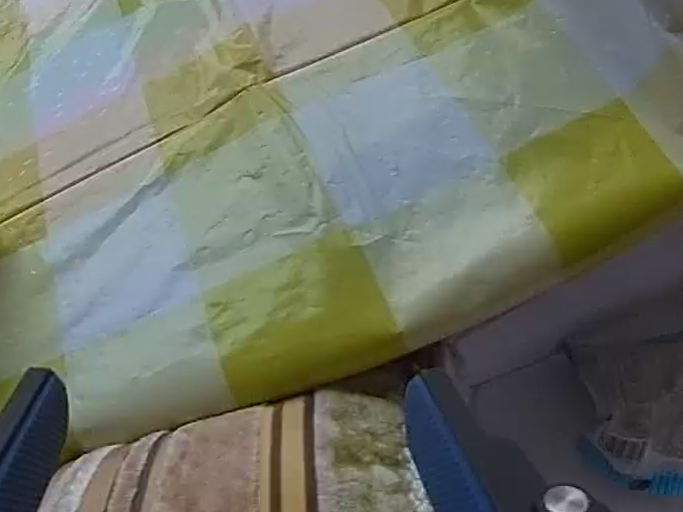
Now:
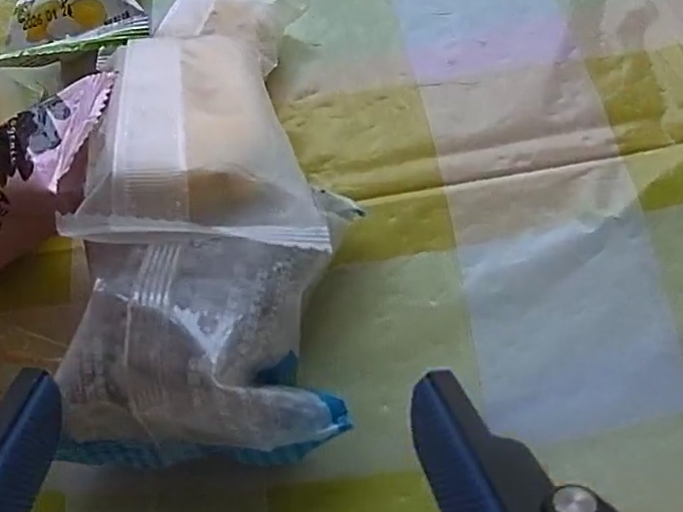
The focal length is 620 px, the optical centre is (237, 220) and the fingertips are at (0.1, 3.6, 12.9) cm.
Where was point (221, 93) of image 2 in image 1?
out of view
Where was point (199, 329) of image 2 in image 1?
out of view
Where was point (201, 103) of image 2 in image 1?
out of view
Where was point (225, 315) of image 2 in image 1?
out of view
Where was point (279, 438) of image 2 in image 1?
out of view
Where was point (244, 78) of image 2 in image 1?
out of view
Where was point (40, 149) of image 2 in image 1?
out of view
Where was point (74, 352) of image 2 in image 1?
out of view
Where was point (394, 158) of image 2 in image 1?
[19, 192]
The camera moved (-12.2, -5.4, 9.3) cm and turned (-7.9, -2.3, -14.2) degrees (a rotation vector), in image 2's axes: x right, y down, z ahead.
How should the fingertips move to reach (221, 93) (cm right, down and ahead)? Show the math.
Same point in image 1: out of view, so can't triangulate
Depth ≈ 14.2 cm
Right of the camera = (x − centre x) × depth / focal length = (221 − 237) × 14.2 / 620 = -0.4 cm
Down from the camera = (y − centre y) × depth / focal length = (93 − 220) × 14.2 / 620 = -2.9 cm
Offset = (right, down, depth) − fingertips = (-0.4, -2.9, 14.2) − (0.1, 3.6, 12.9) = (-0.5, -6.5, 1.3) cm
Between the fingers? no
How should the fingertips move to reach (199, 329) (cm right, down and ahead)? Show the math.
Same point in image 1: out of view, so can't triangulate
Depth ≈ 11.9 cm
Right of the camera = (x − centre x) × depth / focal length = (199 − 237) × 11.9 / 620 = -0.7 cm
Down from the camera = (y − centre y) × depth / focal length = (329 − 220) × 11.9 / 620 = 2.1 cm
Offset = (right, down, depth) − fingertips = (-0.7, 2.1, 11.9) − (0.1, 3.6, 12.9) = (-0.8, -1.5, -1.0) cm
Between the fingers? maybe
